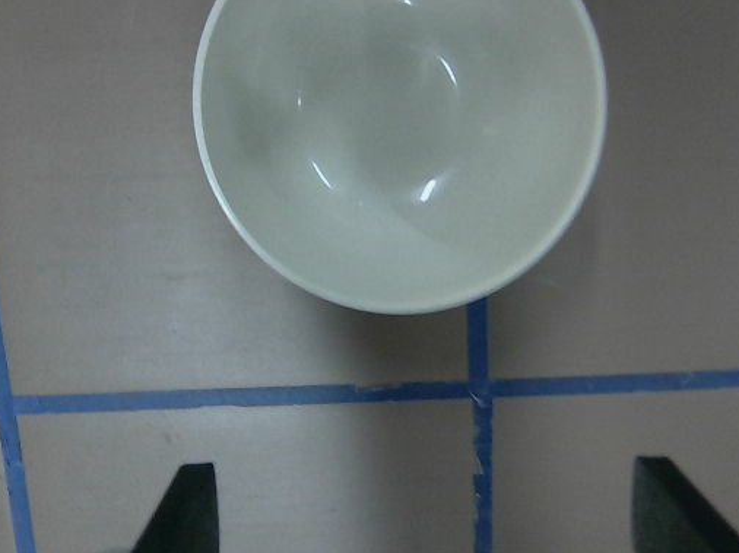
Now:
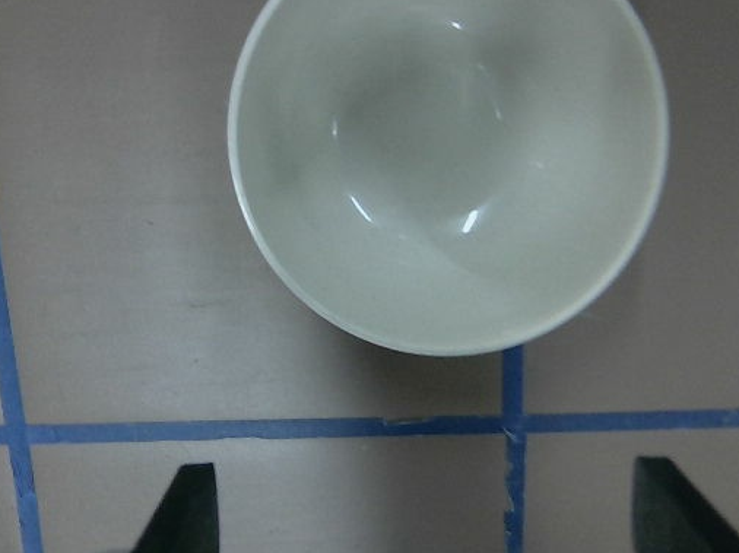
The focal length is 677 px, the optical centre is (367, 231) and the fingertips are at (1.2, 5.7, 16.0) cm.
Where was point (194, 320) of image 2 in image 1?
[172, 291]
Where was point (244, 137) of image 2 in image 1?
[210, 112]
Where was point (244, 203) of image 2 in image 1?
[212, 176]
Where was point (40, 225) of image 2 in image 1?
[23, 202]
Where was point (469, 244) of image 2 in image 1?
[428, 211]
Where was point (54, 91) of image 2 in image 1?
[35, 73]
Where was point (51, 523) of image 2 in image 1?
[38, 490]
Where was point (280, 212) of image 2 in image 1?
[249, 185]
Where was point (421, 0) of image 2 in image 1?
out of view
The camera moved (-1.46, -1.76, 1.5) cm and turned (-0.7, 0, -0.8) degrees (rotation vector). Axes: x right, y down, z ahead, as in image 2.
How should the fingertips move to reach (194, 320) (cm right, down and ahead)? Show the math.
Match in image 1: (172, 291)
Lens distortion: small
Corrected for the turn = (172, 291) rotated by (0.7, 0, 0.8) degrees = (171, 280)
Shift in y = 280 − 320 = -40 px
Pixels from centre = 280 − 231 = 49 px
Depth = (focal length × move down − pixels from centre × move ahead) / shift = (677 × (-1.76) − 49 × 1.5) / (-40) = (-1191.52 − 73.5) / (-40) = -1265.02 / (-40) = 31.6 cm
Right of the camera = (x − centre x) × depth / focal length = (194 − 367) × 31.6 / 677 = -8.1 cm
Down from the camera = (y − centre y) × depth / focal length = (320 − 231) × 31.6 / 677 = 4.2 cm
From the fingertips = (right, down, depth) − fingertips = (-8.1, 4.2, 31.6) − (1.2, 5.7, 16.0) = (-9.3, -1.5, 15.6) cm
Between the fingers? no
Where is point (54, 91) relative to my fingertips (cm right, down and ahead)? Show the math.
Match in image 1: (35, 73)
Lens distortion: small
Corrected for the turn = (35, 73) rotated by (0.7, 0, 0.8) degrees = (36, 60)
Shift in y = 60 − 91 = -31 px
Pixels from centre = 60 − 231 = -171 px
Depth = (focal length × move down − pixels from centre × move ahead) / shift = (677 × (-1.76) − (-171) × 1.5) / (-31) = (-1191.52 − (-256.5)) / (-31) = -935.02 / (-31) = 30.2 cm
Right of the camera = (x − centre x) × depth / focal length = (54 − 367) × 30.2 / 677 = -14.0 cm
Down from the camera = (y − centre y) × depth / focal length = (91 − 231) × 30.2 / 677 = -6.2 cm
From the fingertips = (right, down, depth) − fingertips = (-14.0, -6.2, 30.2) − (1.2, 5.7, 16.0) = (-15.2, -11.9, 14.2) cm
Between the fingers? no
